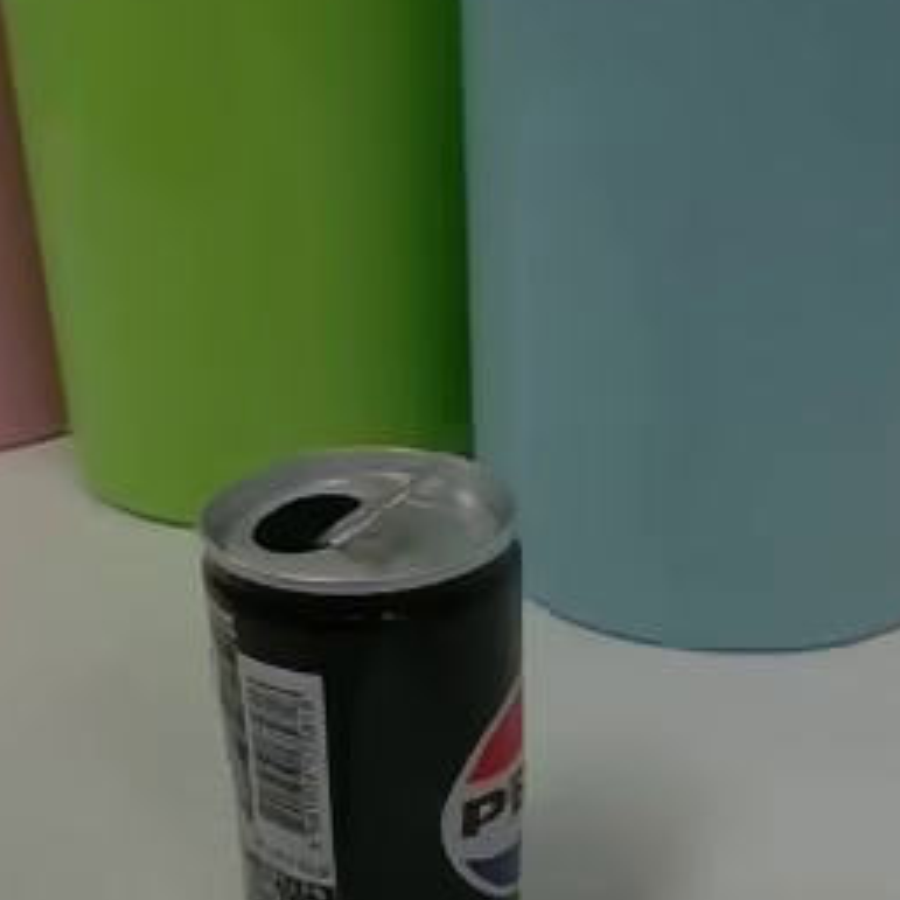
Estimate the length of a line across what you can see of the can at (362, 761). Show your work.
Real size: about 4.8 cm
Edge pixels: (235, 777), (520, 742)
Size in the image = sqrt((520 - 235)^2 + (777 - 742)^2) = 287 px
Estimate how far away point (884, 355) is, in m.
0.336
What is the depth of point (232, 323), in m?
0.420
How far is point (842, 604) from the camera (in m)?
0.372
